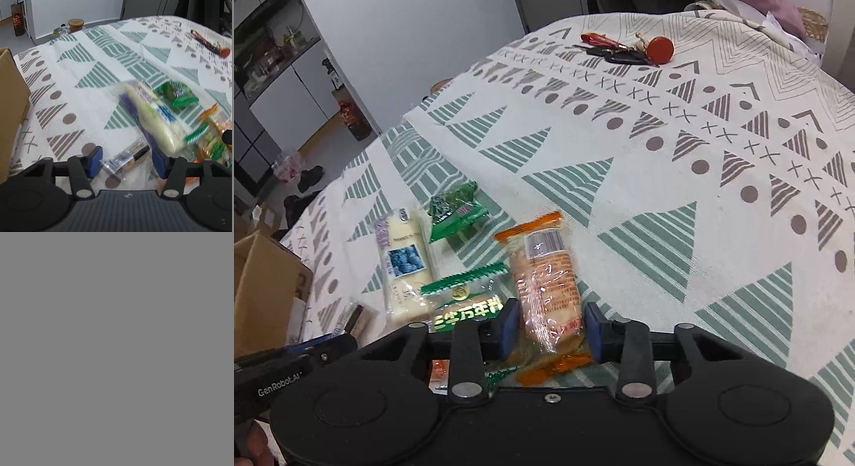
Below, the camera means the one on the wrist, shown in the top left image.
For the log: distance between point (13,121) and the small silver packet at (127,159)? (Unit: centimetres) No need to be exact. 14
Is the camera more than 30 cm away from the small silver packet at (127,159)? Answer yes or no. no
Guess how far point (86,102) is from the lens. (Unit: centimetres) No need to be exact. 21
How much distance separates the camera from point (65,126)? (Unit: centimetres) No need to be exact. 18
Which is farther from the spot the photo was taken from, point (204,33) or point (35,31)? point (35,31)
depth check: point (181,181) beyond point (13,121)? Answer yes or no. no
